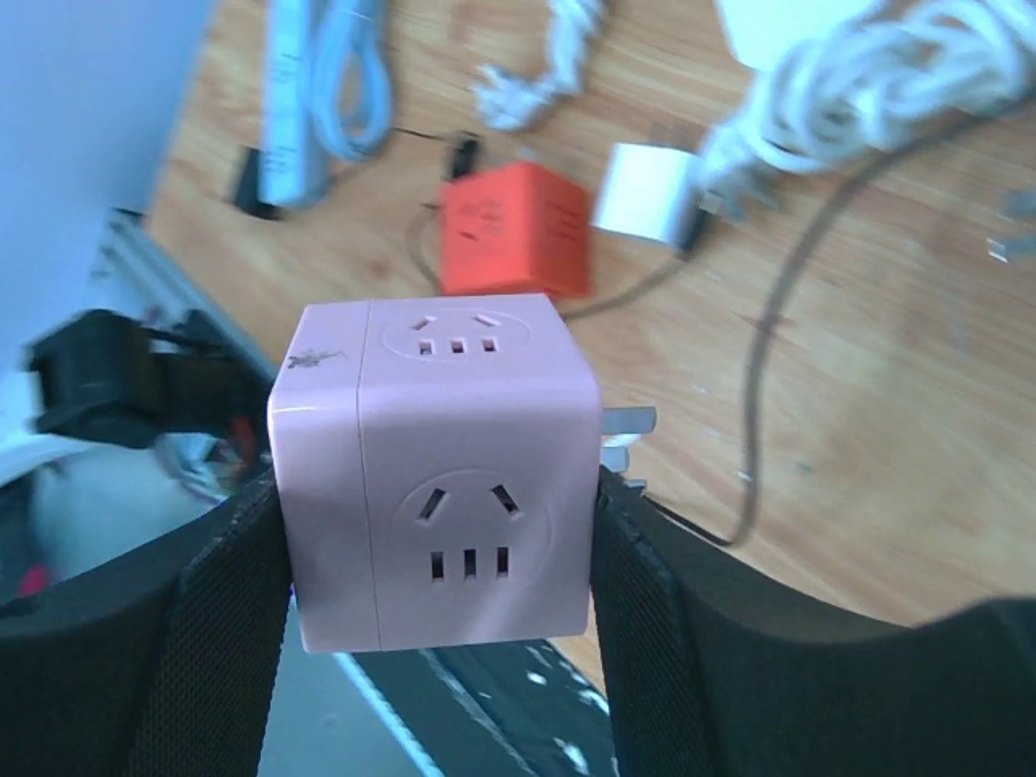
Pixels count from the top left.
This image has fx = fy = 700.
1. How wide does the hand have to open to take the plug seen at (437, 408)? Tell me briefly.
About 2.2 inches.
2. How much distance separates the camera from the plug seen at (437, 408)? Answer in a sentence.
It's 4.7 inches away.
